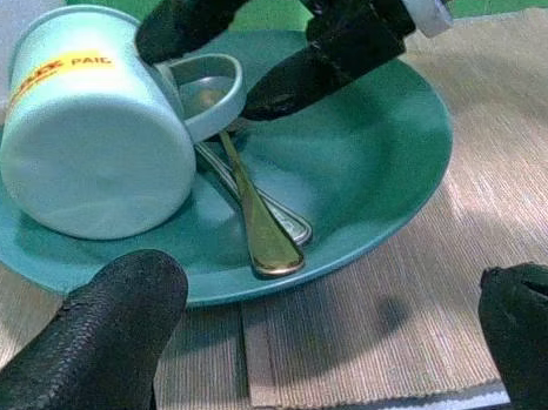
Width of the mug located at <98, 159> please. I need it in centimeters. Roughly 7.3 centimeters.
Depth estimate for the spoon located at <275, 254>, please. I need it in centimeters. Roughly 17.7 centimeters.
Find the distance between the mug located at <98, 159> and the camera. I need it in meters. Roughly 0.176 meters.
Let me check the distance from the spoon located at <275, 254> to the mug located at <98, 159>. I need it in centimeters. Roughly 7.4 centimeters.
